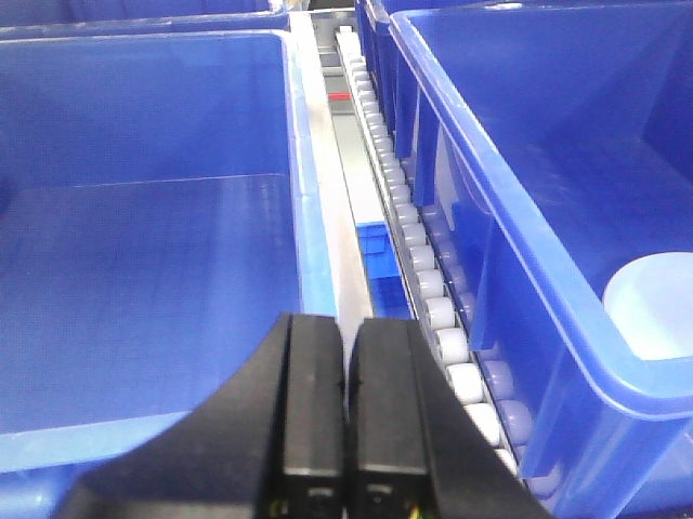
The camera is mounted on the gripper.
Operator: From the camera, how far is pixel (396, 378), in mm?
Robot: That's 95 millimeters.
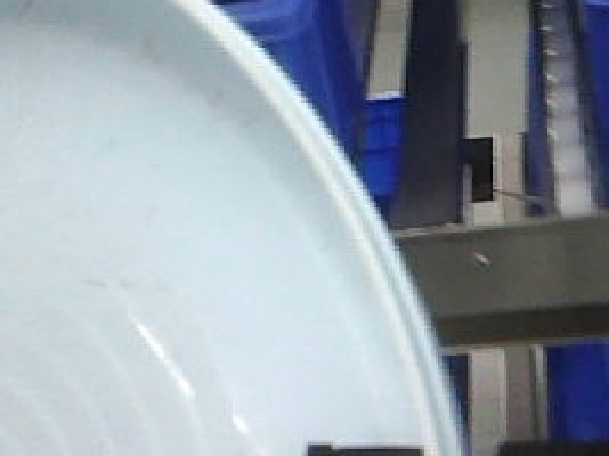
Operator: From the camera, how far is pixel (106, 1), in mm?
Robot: That's 140 millimeters.
